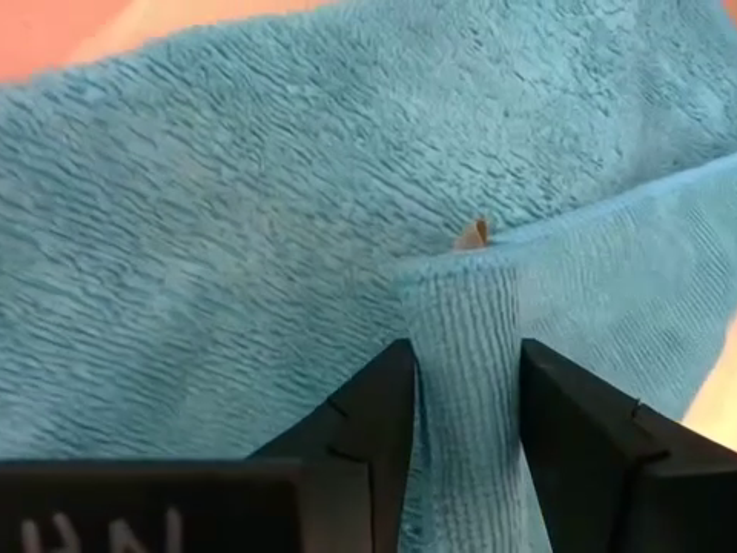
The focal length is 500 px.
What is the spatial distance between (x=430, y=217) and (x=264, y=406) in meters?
0.07

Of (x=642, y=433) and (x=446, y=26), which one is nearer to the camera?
(x=642, y=433)

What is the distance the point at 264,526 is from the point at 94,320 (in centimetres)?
9.1

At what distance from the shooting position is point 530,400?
0.289 feet

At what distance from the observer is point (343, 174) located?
0.436ft

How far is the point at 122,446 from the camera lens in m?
0.11

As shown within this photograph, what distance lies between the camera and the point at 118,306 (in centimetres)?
11.3

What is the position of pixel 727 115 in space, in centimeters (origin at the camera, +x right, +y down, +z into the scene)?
(14.2, -6.4, 18.3)

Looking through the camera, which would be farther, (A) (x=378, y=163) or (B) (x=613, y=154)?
(B) (x=613, y=154)

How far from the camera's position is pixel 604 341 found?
5.72 inches

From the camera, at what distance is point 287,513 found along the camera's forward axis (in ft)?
0.12

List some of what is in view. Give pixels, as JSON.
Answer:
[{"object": "turquoise towel", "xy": [467, 357]}]

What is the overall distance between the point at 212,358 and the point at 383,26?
0.10 meters

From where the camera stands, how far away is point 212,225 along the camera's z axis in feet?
0.40

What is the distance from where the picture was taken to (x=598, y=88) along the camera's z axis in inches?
6.42

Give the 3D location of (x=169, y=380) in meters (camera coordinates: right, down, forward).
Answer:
(-0.043, 0.023, 0.114)

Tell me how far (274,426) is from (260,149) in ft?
0.22

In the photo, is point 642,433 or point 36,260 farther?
point 36,260
